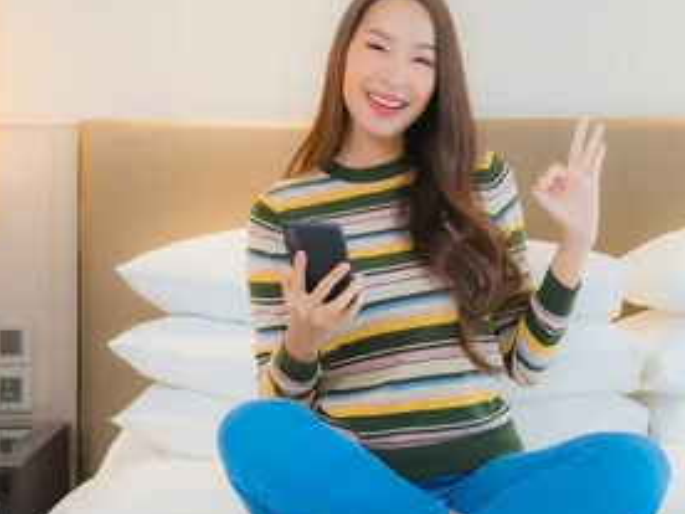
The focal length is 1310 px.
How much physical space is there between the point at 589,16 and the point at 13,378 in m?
1.23

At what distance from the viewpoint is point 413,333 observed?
67.2 inches

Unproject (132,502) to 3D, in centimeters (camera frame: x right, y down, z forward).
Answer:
(-26, 30, 164)

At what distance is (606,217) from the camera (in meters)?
2.33

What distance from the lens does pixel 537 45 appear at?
94.2 inches

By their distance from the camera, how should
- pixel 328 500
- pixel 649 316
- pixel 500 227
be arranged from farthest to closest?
pixel 649 316 → pixel 500 227 → pixel 328 500

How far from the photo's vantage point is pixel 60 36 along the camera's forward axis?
238 centimetres

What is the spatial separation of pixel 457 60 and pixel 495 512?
0.61 metres

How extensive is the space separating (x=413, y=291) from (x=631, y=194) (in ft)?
2.49

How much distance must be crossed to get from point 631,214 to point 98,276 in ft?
3.12

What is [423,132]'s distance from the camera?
70.5 inches

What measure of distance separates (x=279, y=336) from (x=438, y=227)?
0.25m

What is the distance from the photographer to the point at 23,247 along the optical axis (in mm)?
2381

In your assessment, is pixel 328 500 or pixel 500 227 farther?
pixel 500 227

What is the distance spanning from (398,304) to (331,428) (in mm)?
255

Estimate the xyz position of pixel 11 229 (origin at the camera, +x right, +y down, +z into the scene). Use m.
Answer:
(-0.60, -0.05, 2.38)

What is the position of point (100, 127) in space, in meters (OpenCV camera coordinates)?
(-0.43, -0.23, 2.33)

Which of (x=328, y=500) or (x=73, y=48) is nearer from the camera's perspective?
(x=328, y=500)

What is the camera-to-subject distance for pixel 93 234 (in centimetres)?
233

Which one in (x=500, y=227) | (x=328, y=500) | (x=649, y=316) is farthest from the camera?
(x=649, y=316)

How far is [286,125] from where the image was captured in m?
2.33

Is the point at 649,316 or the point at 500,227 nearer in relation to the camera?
the point at 500,227

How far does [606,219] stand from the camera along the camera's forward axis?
7.64 ft
